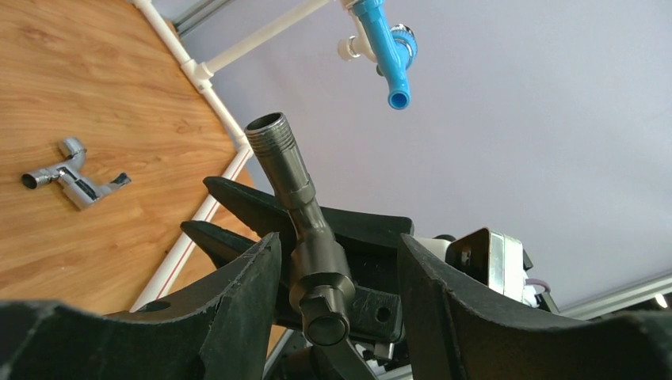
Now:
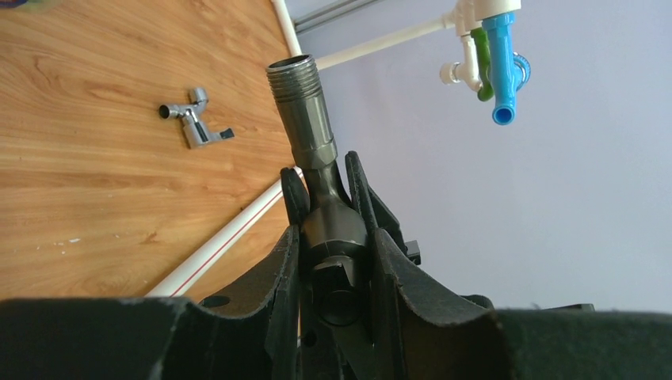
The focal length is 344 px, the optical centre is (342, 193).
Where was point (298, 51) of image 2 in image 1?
[186, 58]
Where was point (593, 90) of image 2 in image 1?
[488, 32]
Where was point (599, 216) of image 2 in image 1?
[520, 151]
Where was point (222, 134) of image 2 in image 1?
[116, 183]
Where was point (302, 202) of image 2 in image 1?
moved
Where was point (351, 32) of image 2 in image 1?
[239, 21]
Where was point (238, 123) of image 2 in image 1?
[135, 159]
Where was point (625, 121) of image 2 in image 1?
[522, 56]
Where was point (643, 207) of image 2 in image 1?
[554, 133]
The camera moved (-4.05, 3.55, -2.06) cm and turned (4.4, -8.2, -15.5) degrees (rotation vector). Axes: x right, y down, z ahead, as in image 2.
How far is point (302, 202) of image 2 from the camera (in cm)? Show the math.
In image 1: it moved, so can't triangulate
Estimated depth ≈ 15.3 cm
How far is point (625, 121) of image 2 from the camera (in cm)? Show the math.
In image 1: (522, 56)
Lens distortion: small
Without the rotation = (522, 56) rotated by (-4.4, 8.2, 15.5) degrees = (615, 137)
Disparity in y = 137 - 121 = 16 px
Pixels from centre = 137 - 193 = -56 px
Depth = (focal length · move down - pixels from centre · move ahead) / disparity = (344 · 3.55 - (-56) · (-2.06)) / 16 = (1221.2 - 115.36) / 16 = 1105.84 / 16 = 69.1 cm
